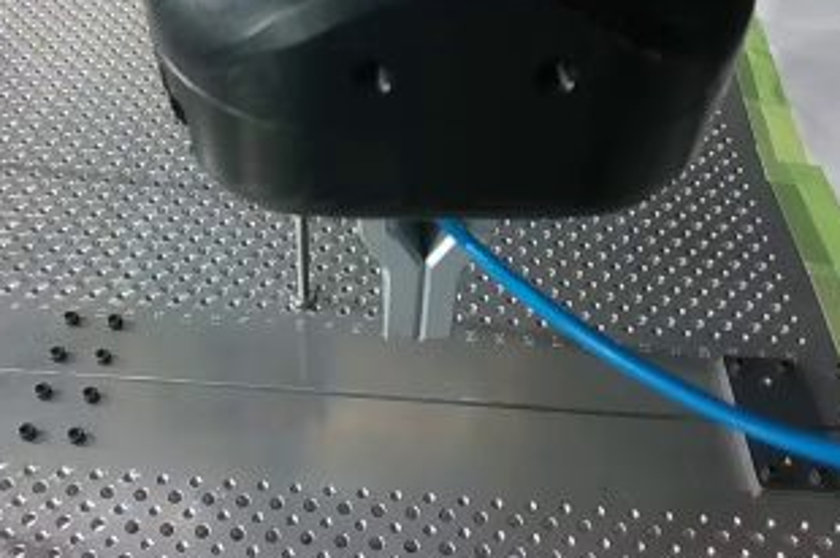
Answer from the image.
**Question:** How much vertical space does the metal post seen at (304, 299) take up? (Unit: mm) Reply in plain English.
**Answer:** The metal post seen at (304, 299) rises 69 millimeters from the table.

